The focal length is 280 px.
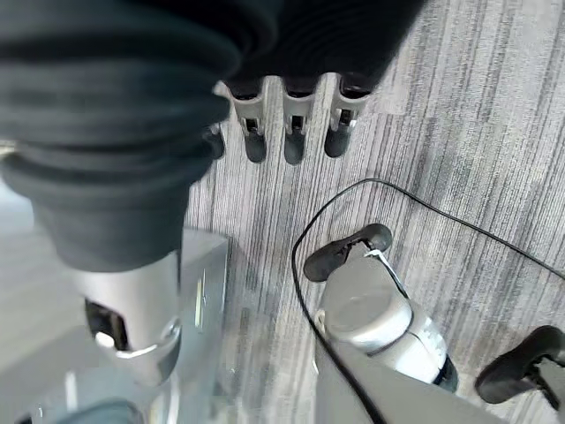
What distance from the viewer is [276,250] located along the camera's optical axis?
0.581 metres

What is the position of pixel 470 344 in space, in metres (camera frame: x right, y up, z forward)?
(0.388, -0.230, 0.532)

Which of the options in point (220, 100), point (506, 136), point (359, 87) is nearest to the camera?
point (220, 100)

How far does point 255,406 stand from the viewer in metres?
0.683

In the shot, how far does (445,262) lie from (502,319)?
0.476 feet

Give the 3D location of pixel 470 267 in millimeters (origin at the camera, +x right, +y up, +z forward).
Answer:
(368, -77, 508)

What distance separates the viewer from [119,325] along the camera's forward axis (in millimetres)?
68

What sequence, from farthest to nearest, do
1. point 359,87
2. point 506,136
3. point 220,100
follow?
point 506,136
point 359,87
point 220,100

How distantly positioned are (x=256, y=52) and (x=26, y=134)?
0.051 m

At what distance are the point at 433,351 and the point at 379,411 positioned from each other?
0.146 m

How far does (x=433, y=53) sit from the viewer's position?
458 mm

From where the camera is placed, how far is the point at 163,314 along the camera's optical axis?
76 millimetres

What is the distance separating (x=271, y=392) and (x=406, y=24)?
2.431 feet

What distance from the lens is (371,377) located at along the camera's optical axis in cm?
13.6

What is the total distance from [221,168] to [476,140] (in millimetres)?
462

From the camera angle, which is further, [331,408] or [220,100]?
[331,408]

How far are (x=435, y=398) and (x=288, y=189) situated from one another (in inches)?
17.96

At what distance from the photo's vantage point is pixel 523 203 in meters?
0.468

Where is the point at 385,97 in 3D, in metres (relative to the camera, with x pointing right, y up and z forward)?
(0.203, 0.222, 0.484)

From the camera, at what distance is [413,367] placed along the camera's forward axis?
22.2 cm

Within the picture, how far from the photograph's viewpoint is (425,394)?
122mm

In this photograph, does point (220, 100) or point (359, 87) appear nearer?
point (220, 100)

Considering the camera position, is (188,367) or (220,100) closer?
(220,100)
